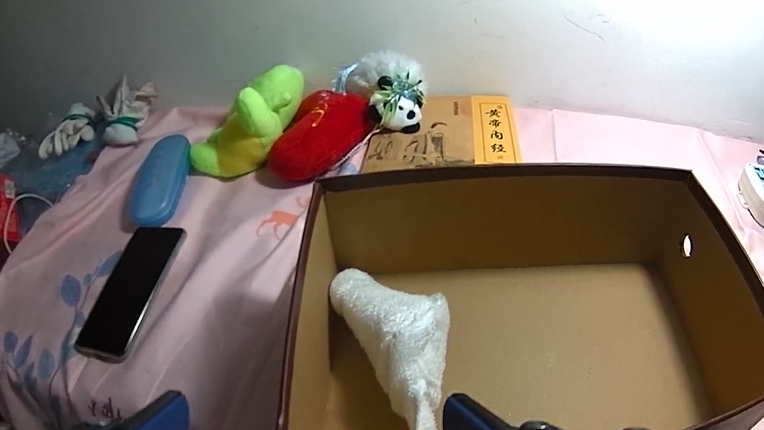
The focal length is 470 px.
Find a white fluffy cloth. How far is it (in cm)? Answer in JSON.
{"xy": [402, 331], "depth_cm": 29.8}
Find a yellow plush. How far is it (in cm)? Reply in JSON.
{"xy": [267, 104], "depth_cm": 54.9}
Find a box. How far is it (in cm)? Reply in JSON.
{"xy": [606, 297], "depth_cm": 35.2}
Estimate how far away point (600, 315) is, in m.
0.343
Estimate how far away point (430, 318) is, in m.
0.304
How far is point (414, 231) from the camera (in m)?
0.373
